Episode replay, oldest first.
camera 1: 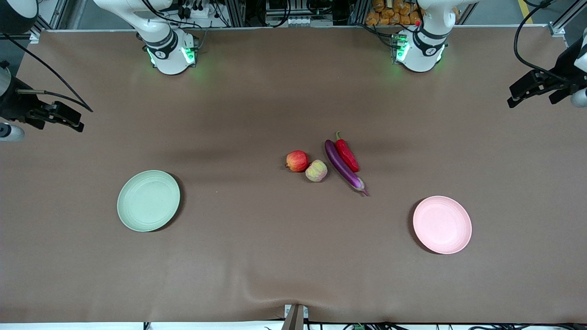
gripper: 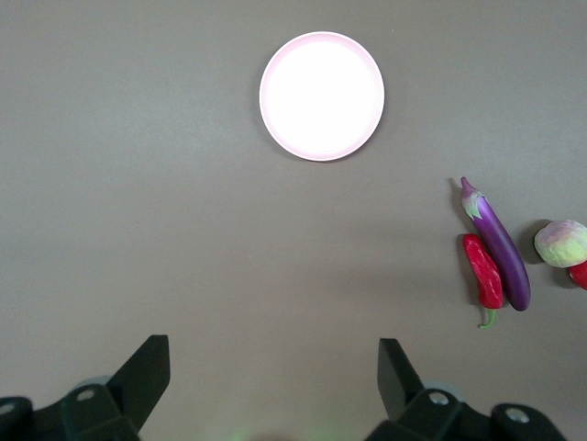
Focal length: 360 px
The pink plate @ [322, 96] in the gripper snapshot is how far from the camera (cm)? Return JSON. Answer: {"value_cm": 58.2}
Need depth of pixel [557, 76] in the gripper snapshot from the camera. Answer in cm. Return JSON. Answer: {"value_cm": 57.7}
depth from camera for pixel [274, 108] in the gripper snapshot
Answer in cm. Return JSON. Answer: {"value_cm": 58.0}
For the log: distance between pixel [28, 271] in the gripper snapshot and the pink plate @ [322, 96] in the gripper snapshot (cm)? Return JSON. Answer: {"value_cm": 61.1}
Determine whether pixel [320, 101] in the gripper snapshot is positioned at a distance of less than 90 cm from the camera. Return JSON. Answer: {"value": true}
